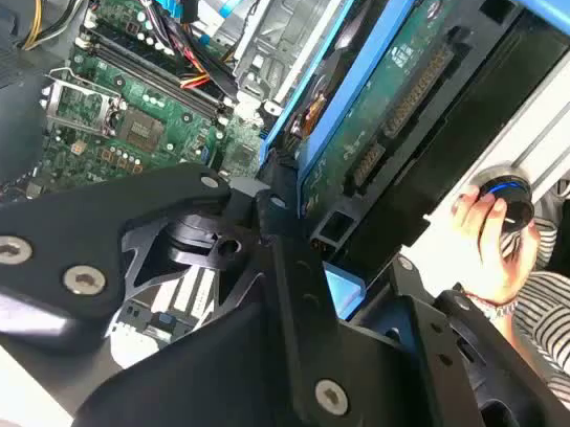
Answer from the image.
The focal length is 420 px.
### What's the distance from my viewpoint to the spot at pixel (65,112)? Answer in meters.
0.443m

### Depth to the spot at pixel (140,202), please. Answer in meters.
0.089m

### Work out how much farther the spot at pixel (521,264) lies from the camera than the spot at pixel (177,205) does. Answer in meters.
0.388m

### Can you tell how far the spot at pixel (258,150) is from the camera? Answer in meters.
0.458m

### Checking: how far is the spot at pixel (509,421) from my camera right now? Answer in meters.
0.089m

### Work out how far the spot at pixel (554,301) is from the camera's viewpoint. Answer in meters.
0.703m

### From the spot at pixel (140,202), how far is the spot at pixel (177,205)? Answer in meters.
0.010m

